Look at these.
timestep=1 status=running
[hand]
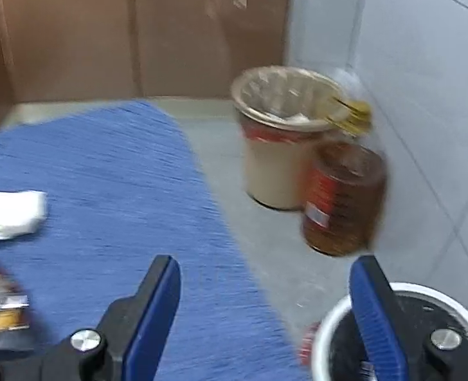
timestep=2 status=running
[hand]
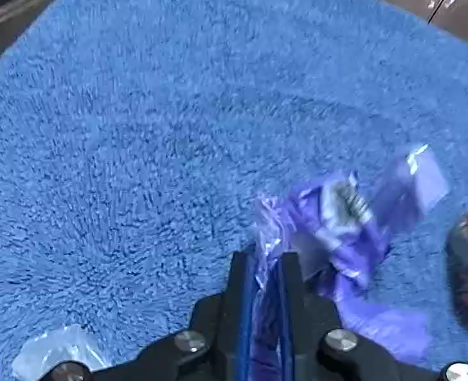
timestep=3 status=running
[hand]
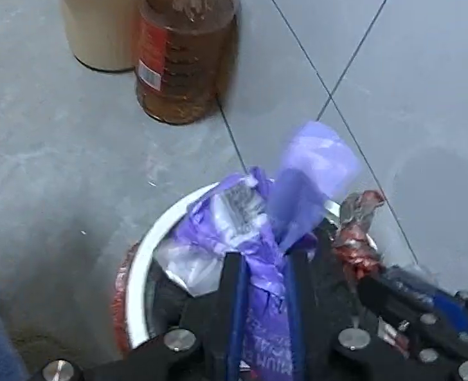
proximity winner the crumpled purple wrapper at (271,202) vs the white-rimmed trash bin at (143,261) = The crumpled purple wrapper
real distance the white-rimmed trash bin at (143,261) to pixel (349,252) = 19.2 centimetres
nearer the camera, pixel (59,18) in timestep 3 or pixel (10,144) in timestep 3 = Pixel (10,144) in timestep 3
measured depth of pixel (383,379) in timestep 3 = 6.7 centimetres
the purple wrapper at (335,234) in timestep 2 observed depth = 13.9 centimetres
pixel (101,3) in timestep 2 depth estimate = 23.3 centimetres
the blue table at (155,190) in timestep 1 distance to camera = 34.9 centimetres
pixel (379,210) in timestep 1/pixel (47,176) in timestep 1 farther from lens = Pixel (379,210) in timestep 1
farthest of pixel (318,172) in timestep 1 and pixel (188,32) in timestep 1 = Pixel (188,32) in timestep 1
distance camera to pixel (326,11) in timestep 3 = 37.9 centimetres
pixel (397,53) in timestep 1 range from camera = 70.3 centimetres
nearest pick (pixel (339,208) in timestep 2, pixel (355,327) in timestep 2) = Pixel (355,327) in timestep 2
